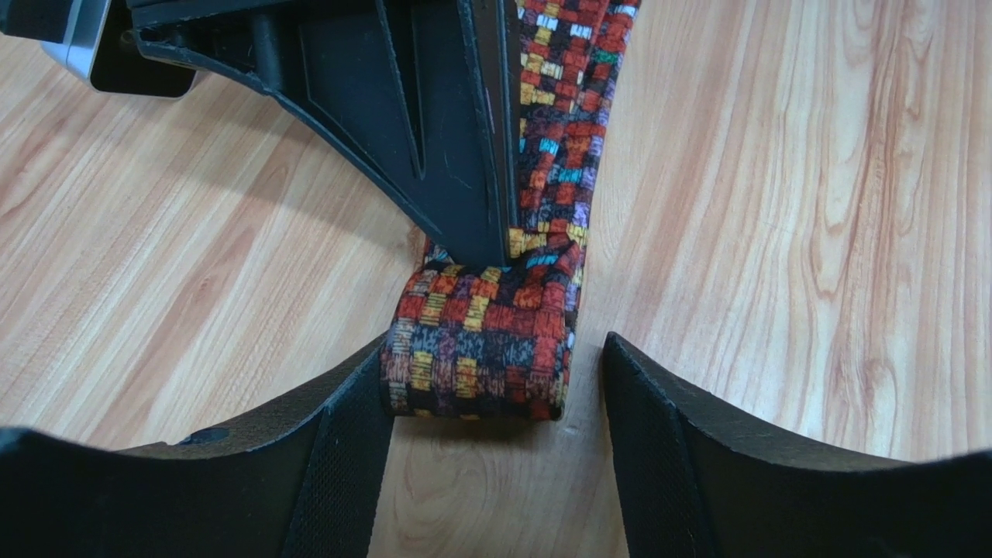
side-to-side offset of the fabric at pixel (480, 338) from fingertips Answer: 0.004 meters left, approximately.
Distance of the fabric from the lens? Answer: I'd say 0.122 meters.
